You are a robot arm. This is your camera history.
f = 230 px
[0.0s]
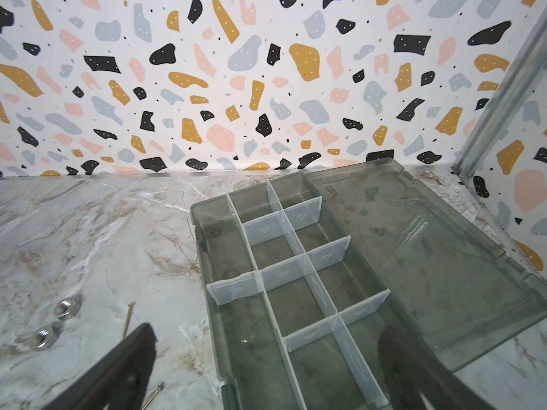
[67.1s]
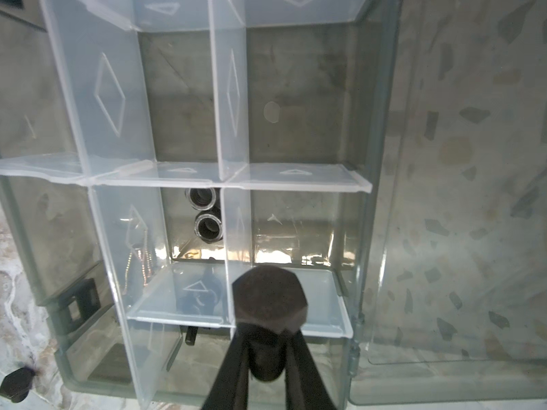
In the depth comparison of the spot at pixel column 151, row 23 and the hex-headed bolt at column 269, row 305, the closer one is the hex-headed bolt at column 269, row 305.
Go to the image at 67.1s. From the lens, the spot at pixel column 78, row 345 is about 167 mm away.
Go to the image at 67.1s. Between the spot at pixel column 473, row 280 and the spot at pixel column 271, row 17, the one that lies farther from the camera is the spot at pixel column 473, row 280.
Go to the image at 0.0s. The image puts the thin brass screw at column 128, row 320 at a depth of 298 mm.
